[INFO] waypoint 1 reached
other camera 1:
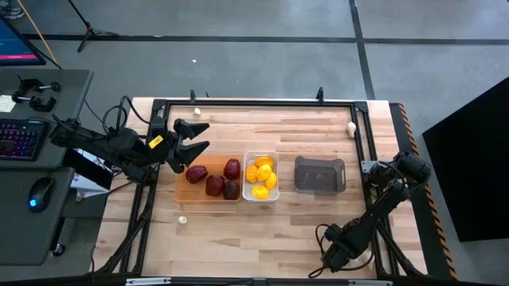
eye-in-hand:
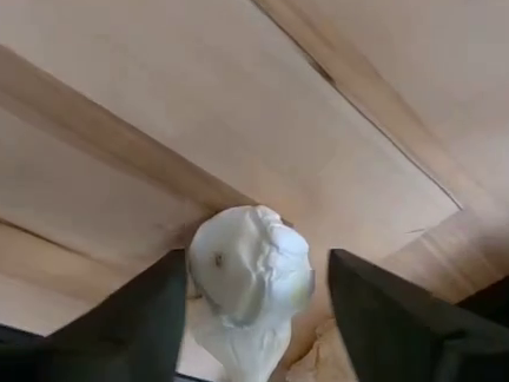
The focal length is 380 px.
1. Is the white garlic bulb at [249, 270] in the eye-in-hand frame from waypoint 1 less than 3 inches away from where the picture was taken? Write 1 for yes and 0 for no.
0
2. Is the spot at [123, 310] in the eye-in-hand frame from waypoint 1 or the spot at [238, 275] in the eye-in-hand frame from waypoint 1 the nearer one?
spot at [123, 310] in the eye-in-hand frame from waypoint 1
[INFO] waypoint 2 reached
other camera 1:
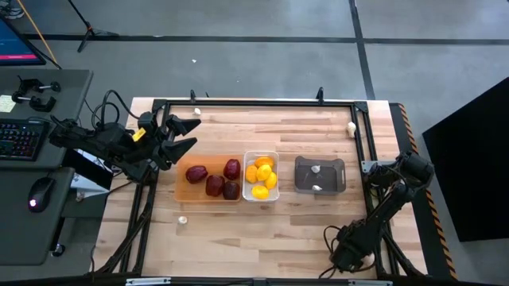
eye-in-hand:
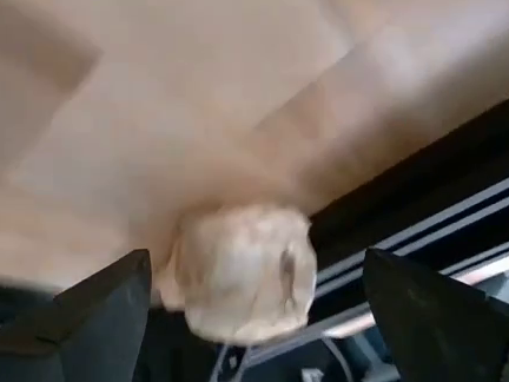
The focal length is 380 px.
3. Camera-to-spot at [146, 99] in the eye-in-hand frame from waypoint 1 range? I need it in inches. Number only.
3
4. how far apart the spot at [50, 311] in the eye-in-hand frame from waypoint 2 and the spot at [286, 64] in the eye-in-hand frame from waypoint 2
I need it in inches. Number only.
3
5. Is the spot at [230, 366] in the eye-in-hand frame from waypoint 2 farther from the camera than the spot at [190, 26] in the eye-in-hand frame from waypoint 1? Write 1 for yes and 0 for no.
1
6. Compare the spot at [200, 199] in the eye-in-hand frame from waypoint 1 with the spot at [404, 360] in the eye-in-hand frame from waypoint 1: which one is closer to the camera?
spot at [404, 360] in the eye-in-hand frame from waypoint 1
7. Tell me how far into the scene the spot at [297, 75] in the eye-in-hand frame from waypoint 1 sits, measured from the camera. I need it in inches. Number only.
4
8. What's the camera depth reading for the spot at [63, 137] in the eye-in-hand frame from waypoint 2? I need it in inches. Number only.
3
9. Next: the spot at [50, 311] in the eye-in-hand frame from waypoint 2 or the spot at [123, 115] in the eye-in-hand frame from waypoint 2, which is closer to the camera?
spot at [50, 311] in the eye-in-hand frame from waypoint 2
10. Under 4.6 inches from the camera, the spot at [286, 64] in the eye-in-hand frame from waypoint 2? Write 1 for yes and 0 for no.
1
